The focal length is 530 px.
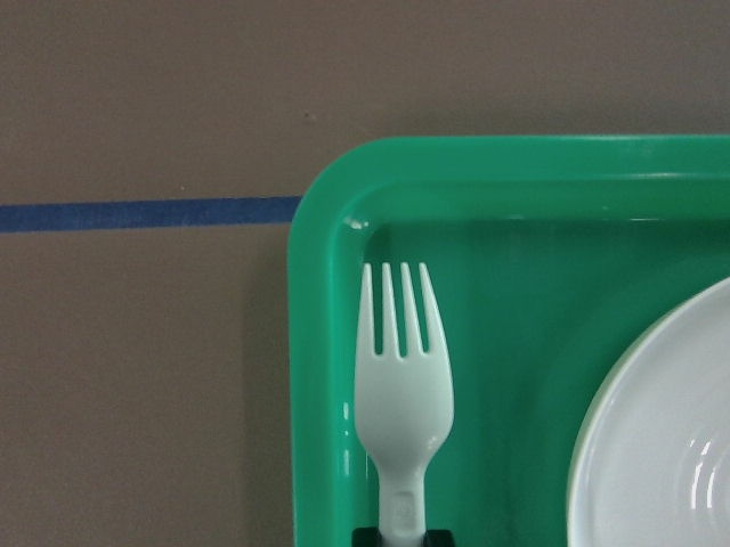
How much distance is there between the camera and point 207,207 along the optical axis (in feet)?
0.648

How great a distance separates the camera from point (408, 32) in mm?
197

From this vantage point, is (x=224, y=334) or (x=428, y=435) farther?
(x=224, y=334)

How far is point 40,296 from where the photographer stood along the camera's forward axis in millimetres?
197

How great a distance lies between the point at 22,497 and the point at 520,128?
0.773 ft

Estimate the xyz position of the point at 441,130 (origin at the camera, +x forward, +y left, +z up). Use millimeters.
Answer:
(199, -29, 55)

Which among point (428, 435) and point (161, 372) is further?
point (161, 372)

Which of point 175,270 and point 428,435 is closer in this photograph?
point 428,435

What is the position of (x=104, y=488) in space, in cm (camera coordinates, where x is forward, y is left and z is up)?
(20.1, 9.9, -8.1)

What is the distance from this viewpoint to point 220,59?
195 mm

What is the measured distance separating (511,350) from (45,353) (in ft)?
0.575

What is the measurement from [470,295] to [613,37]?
4.40 inches

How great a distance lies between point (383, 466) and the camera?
5.41 inches

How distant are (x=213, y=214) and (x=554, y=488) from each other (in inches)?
6.48

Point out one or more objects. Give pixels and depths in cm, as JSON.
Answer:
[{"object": "fork", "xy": [402, 393], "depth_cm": 14.0}]

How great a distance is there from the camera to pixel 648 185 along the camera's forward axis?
0.172m

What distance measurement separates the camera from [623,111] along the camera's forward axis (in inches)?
7.89

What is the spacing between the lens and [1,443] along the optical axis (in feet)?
0.654
